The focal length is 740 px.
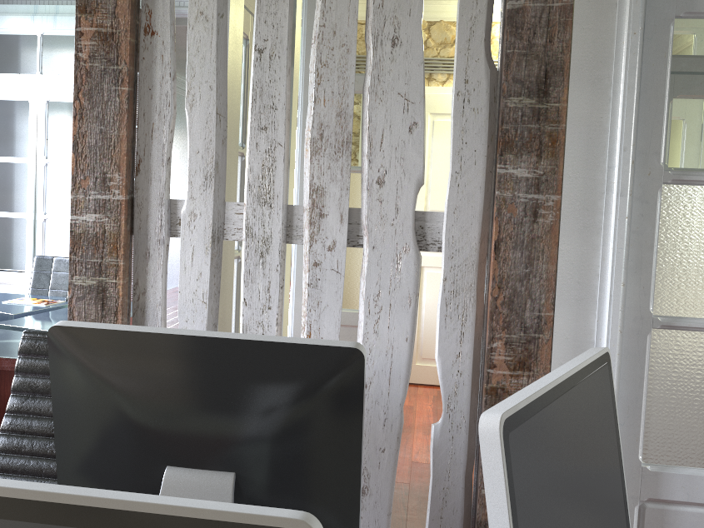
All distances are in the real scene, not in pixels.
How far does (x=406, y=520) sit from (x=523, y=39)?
7.21 ft

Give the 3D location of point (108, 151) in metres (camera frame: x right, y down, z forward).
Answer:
(-0.74, -0.34, 2.21)

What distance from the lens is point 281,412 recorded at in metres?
1.07

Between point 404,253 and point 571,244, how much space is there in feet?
1.55

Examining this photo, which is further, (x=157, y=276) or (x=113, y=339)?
(x=157, y=276)

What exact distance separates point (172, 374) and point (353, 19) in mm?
1404

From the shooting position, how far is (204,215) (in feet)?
7.36

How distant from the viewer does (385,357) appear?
2218mm

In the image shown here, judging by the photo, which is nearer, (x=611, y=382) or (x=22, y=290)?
(x=611, y=382)

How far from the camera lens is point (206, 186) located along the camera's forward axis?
2235 millimetres

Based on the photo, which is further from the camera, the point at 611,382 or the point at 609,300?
the point at 609,300

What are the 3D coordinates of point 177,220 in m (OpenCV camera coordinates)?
(-0.54, -0.14, 2.27)

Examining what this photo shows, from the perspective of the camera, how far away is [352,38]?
7.05 ft

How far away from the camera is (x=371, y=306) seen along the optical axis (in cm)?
221

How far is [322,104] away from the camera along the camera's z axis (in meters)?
2.17

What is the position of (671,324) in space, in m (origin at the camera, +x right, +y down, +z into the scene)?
(0.90, 0.17, 2.12)

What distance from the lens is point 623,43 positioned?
2.02 m

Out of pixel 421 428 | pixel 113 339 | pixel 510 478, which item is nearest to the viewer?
pixel 510 478

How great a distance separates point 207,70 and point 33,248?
407 centimetres

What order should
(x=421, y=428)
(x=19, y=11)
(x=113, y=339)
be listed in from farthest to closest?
(x=19, y=11) > (x=421, y=428) > (x=113, y=339)

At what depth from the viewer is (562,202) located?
2.08m

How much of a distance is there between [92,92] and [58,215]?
148 inches

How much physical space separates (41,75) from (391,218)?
4.41 m
